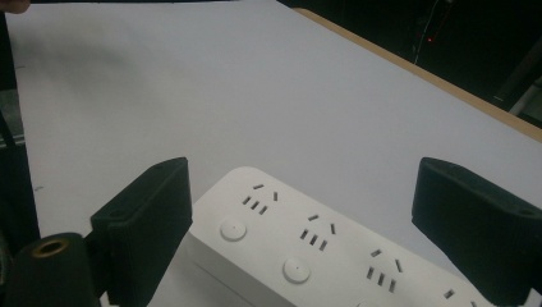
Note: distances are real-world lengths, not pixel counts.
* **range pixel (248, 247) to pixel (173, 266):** 5 centimeters
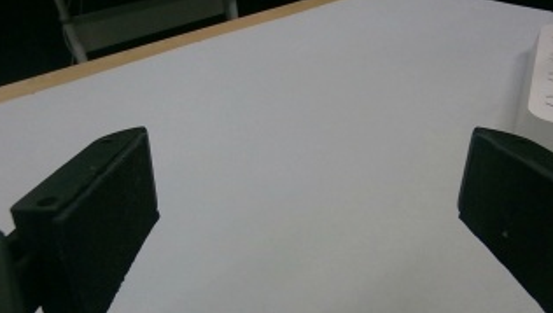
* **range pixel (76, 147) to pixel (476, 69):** 40 centimeters
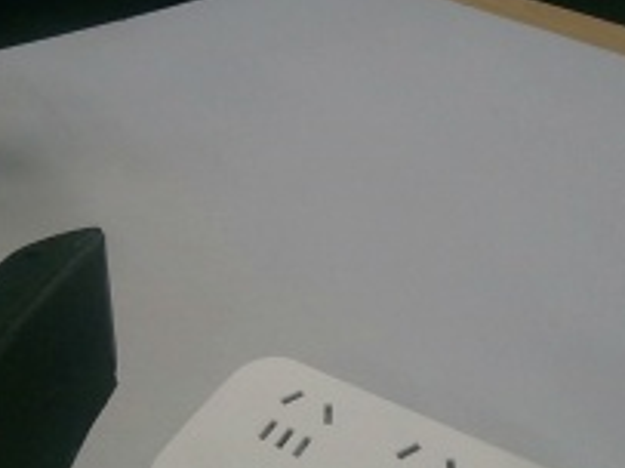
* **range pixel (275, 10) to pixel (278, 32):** 6 centimeters
